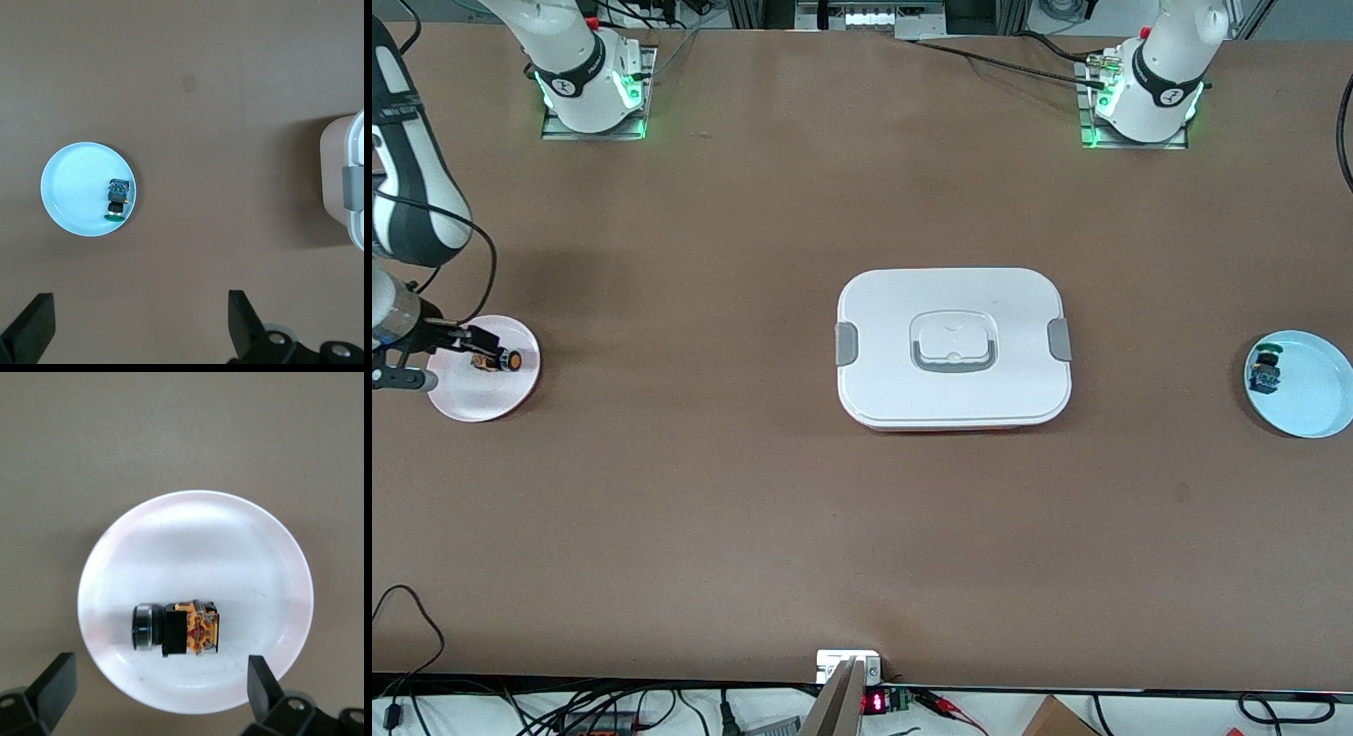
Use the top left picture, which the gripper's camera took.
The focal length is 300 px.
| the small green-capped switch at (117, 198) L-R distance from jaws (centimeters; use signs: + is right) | -7 |
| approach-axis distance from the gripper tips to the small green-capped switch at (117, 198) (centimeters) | 39 |
